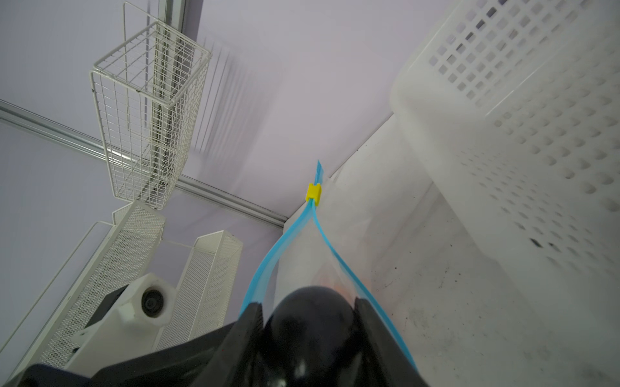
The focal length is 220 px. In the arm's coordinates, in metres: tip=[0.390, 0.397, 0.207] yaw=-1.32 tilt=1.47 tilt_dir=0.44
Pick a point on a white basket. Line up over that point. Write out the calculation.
White basket: pixel (507, 92)
Where the gripper would land: (534, 368)
Error right in the image ~ 0.130 m, after correcting for the viewing angle (in raw pixels, the point is left of the landing spot)
Error up in the image ~ 0.196 m
Image right, in the arm's axes = (cos(yaw), sin(yaw)) = (cos(-1.32), sin(-1.32)) = (0.248, -0.969)
Image up, in the arm's axes = (-sin(yaw), cos(yaw)) = (0.969, 0.248)
Move = error right * image right + error up * image up = 0.130 * (0.248, -0.969) + 0.196 * (0.969, 0.248) = (0.222, -0.077) m
New position = tip + move = (0.390, 0.397) + (0.222, -0.077) = (0.612, 0.320) m
Length of the move = sqrt(0.222**2 + (-0.077)**2) = 0.235 m
Lined up to begin with (within 0.02 m)? 0.235 >= 0.02, so no
